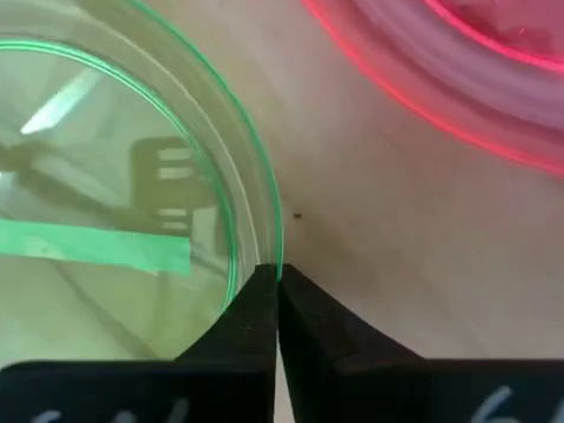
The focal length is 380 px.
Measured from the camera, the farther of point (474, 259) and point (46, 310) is point (46, 310).
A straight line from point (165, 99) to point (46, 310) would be 0.102 m long.
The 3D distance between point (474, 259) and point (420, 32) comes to 0.055 m.
